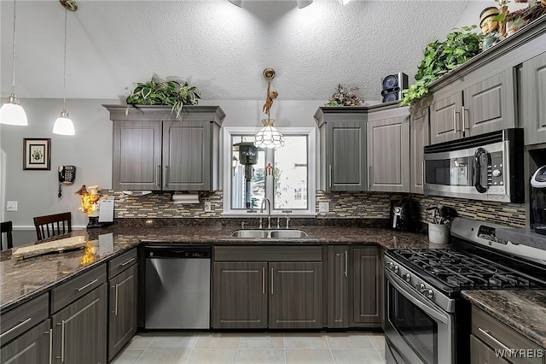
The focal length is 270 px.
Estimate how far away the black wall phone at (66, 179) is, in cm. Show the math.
Edge pixels: (61, 165), (60, 198)
True size across the line of sight ≈ 37.9 cm
Size in the image = √((61 − 60)² + (198 − 165)²) = 33 px
Depth = focal length × true size / size in the image = 270 × 37.9 / 33 = 310.1 cm
